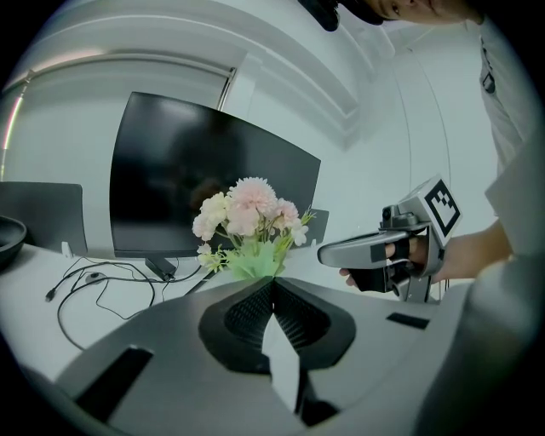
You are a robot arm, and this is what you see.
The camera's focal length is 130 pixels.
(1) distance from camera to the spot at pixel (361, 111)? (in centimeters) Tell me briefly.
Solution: Looks like 83.2 centimeters.
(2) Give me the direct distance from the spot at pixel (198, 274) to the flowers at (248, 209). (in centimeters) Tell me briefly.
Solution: ~34.0 centimeters
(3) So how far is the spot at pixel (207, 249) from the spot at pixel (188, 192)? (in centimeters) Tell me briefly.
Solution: About 13.8 centimeters, straight-line.
